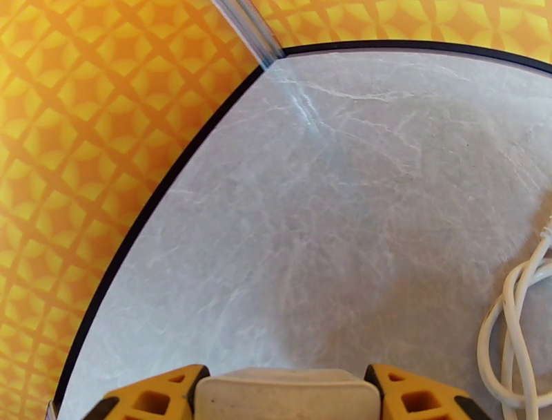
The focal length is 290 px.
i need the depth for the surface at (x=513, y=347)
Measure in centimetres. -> Roughly 9.4 centimetres.
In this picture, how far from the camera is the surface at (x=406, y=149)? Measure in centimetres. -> Roughly 19.4 centimetres.
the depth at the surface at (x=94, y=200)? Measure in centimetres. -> Roughly 32.1 centimetres.
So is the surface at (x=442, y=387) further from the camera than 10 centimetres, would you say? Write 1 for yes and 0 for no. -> 0
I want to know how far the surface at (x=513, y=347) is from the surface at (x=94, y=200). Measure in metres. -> Roughly 0.437 metres.
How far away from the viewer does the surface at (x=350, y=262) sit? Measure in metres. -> Roughly 0.175 metres.
